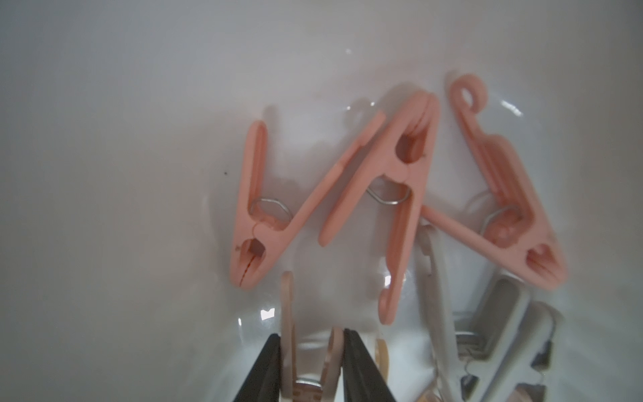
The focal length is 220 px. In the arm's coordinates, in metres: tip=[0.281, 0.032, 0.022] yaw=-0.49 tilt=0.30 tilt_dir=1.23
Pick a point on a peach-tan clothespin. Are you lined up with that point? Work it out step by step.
Peach-tan clothespin: pixel (287, 313)
Where the gripper would land: (313, 328)
Offset right in the picture ~ -0.011 m
Offset up in the picture ~ 0.014 m
Picture right, in the arm's axes = (cos(yaw), sin(yaw)) = (cos(-0.49), sin(-0.49)) = (0.882, -0.471)
Picture up, in the arm's axes = (-sin(yaw), cos(yaw)) = (0.471, 0.882)
Move = offset right * picture right + offset up * picture up = -0.011 * (0.882, -0.471) + 0.014 * (0.471, 0.882) = (-0.003, 0.018) m
Target = tip + move = (0.281, 0.032) + (-0.003, 0.018) = (0.278, 0.050) m
Distance to move = sqrt((-0.003)**2 + 0.018**2) = 0.018 m
Lined up (within 0.02 m)? 0.018 < 0.02, so yes
